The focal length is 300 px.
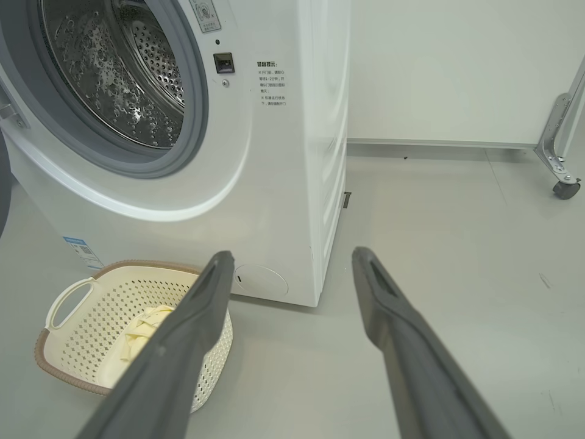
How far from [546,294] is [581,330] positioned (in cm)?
8.2

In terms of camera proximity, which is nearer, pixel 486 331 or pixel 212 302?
pixel 212 302

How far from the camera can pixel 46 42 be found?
1.359 feet

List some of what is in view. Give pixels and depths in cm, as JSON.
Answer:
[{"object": "hinges", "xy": [1, 113], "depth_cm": 44.2}]

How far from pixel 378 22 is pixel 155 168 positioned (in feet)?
2.251

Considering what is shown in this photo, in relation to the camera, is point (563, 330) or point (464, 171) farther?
point (464, 171)

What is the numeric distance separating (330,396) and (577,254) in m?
0.619

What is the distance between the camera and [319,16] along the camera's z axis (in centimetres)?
33.2

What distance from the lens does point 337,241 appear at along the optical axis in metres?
0.749

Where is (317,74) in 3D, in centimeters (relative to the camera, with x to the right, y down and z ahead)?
(2.9, -17.2, 36.0)

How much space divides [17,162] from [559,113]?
1.267 m

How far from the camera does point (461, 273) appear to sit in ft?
2.098

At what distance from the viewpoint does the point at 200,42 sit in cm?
32.6

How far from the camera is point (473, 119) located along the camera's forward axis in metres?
0.875

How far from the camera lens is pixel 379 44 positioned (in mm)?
809

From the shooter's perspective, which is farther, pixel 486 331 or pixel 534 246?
pixel 534 246

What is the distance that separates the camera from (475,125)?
0.883 m

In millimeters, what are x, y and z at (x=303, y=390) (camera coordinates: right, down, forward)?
(17, 278, 493)
